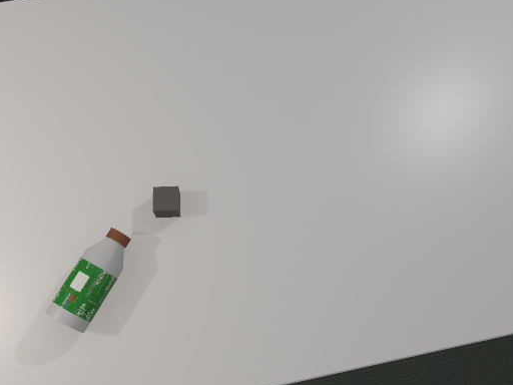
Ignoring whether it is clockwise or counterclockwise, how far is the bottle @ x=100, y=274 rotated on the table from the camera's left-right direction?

62 degrees

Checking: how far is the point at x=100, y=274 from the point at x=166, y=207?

121 millimeters

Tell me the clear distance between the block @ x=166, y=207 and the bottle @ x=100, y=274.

46 millimeters

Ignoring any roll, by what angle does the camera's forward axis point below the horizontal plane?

71 degrees

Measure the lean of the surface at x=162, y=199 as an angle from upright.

90 degrees

